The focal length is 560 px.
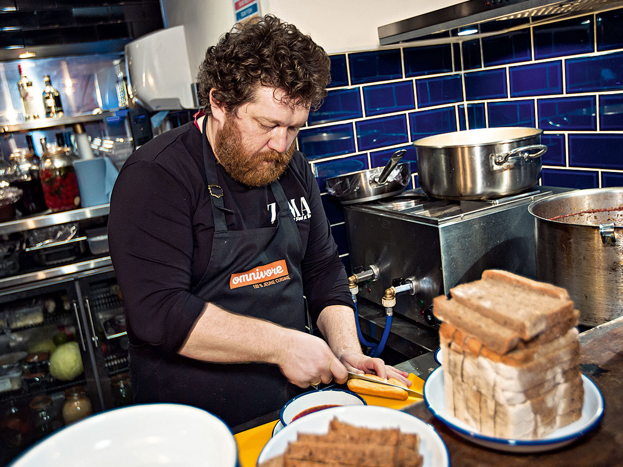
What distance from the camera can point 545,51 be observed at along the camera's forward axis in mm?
2158

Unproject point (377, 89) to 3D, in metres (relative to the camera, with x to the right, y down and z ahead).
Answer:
(0.28, -0.61, 2.34)

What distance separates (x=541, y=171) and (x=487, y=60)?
0.54 m

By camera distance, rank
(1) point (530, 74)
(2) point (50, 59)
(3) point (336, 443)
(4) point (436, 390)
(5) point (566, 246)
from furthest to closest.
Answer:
(2) point (50, 59) > (1) point (530, 74) > (5) point (566, 246) > (4) point (436, 390) > (3) point (336, 443)

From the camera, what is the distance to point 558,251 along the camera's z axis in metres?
1.48

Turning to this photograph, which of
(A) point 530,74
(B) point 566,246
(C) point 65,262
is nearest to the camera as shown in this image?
(B) point 566,246

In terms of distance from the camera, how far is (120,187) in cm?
131

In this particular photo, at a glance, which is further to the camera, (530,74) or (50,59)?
(50,59)

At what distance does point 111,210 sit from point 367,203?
43.2 inches

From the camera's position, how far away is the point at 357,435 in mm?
718

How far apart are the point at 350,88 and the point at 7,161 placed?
217 centimetres

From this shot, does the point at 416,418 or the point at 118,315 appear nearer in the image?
the point at 416,418

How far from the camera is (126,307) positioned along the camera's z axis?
130 cm

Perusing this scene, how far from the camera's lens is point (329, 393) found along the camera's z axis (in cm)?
114

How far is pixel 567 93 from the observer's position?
2124 millimetres

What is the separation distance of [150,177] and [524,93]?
5.40 ft

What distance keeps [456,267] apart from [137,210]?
100cm

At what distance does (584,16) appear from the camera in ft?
6.54

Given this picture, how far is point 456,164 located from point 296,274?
0.70 meters

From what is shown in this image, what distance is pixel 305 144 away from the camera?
224 centimetres

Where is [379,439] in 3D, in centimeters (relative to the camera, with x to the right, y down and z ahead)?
(9, 26, 71)

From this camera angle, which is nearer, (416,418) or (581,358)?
(416,418)

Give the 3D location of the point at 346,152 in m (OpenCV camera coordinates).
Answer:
(0.15, -0.34, 2.33)
